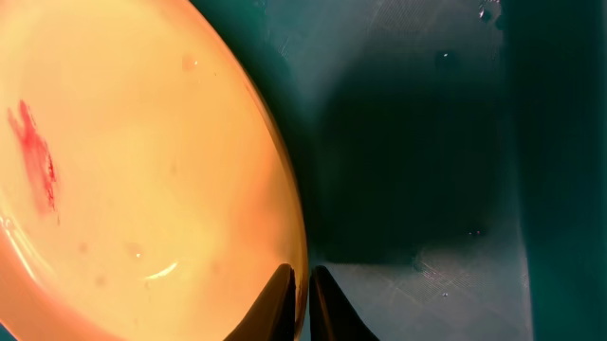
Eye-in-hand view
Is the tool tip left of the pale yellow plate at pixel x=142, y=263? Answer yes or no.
No
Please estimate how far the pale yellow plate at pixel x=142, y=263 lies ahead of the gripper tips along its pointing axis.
0.027 meters or so.
